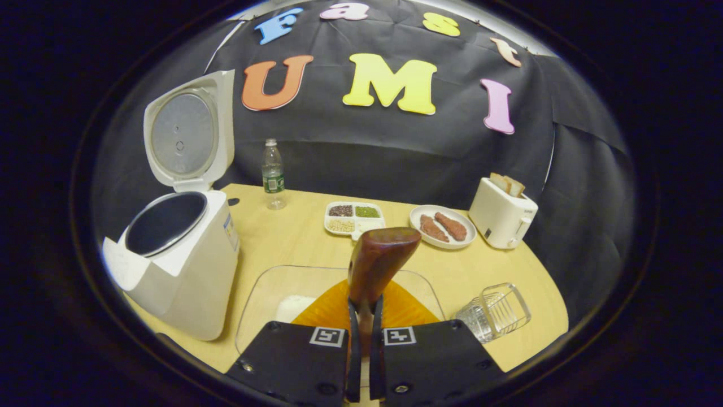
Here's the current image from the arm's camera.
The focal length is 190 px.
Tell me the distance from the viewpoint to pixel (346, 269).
Approximately 33.7 centimeters.
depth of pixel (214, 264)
It's about 17.8 centimeters away.
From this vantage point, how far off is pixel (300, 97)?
Approximately 55.7 centimeters.
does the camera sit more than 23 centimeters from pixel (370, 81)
Yes.
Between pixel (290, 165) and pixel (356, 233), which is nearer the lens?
Pixel (356, 233), by the look of it.
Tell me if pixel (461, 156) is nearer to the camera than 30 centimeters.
No.
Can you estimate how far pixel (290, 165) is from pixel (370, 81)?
That's roughly 50.2 centimeters.
